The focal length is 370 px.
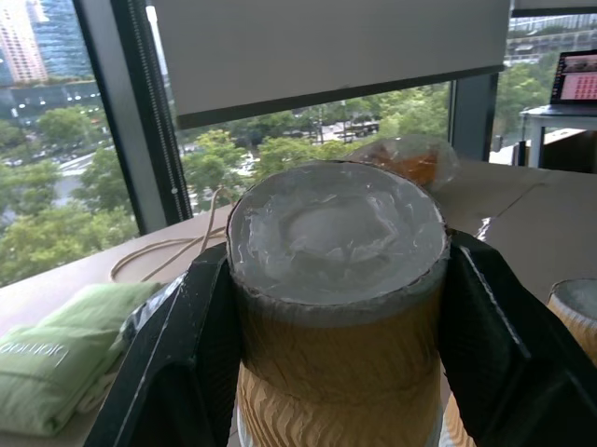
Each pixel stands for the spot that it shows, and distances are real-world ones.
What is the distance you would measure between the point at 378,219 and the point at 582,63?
1.692m

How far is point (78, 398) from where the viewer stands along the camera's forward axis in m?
0.277

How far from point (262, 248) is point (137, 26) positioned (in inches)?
34.10

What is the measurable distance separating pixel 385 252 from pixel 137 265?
48.3 centimetres

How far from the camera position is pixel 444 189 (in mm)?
643

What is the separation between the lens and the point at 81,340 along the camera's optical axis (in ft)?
0.982

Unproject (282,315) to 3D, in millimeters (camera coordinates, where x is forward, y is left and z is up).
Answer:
(68, 3, -17)

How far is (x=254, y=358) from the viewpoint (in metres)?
0.080

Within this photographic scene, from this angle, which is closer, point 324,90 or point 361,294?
point 361,294

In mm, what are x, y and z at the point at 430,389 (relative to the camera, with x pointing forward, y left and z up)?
(84, -30, -38)

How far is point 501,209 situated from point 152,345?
23.25 inches

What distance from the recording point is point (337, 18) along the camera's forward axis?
828 millimetres

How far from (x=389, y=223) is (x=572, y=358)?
0.041 m

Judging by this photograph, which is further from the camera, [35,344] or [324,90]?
[324,90]

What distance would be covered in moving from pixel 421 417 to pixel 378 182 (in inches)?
2.27

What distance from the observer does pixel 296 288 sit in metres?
0.070

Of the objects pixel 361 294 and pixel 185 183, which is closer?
pixel 361 294

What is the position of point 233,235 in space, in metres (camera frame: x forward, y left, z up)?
(0.083, 0.015, -0.002)

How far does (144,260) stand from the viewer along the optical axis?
50.5 centimetres

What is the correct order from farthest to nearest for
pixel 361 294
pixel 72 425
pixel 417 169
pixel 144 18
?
pixel 144 18
pixel 417 169
pixel 72 425
pixel 361 294

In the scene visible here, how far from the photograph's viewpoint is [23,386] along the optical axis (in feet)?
0.907

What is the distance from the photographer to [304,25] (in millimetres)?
790

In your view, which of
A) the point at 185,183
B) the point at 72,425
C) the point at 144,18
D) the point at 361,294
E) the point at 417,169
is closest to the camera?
the point at 361,294
